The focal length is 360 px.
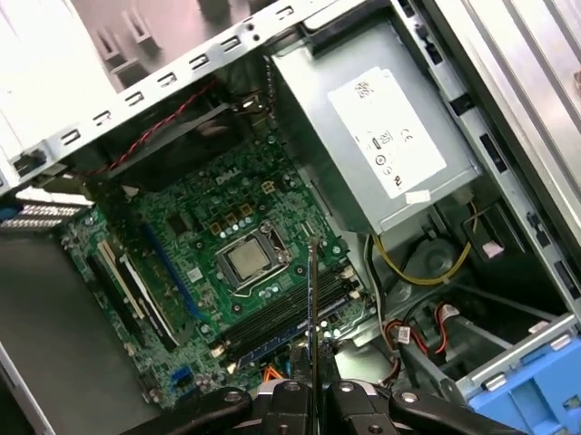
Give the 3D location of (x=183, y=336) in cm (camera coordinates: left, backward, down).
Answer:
(9.3, -31.7, 10.1)

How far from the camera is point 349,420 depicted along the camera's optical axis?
93 mm

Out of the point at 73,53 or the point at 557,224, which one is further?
the point at 73,53

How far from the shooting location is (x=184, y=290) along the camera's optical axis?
35.9 centimetres

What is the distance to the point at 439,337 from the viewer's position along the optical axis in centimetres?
37.4

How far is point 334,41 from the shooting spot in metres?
0.225

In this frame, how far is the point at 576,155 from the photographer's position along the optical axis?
0.387 m

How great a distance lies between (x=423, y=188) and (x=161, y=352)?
29.8 centimetres

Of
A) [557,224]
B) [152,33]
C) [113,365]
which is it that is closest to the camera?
[557,224]

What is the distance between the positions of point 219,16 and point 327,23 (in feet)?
0.697

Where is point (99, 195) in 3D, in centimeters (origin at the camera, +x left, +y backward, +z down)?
(16.2, -30.6, -2.3)

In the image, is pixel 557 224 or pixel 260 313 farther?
pixel 260 313

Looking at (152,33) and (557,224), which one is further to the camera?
(152,33)

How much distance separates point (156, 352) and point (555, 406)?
0.332 meters

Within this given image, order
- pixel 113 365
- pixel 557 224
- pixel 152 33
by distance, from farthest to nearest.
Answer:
pixel 152 33, pixel 113 365, pixel 557 224

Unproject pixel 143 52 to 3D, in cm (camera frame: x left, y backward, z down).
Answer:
(15.3, -37.6, -18.0)

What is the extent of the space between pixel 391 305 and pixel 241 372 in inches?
6.71

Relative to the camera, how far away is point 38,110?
1.239 feet

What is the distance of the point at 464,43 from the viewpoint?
21.4 centimetres

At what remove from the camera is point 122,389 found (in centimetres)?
32.8

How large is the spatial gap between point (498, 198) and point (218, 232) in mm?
245

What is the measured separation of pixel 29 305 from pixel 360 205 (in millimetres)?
265

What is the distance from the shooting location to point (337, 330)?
0.361 meters
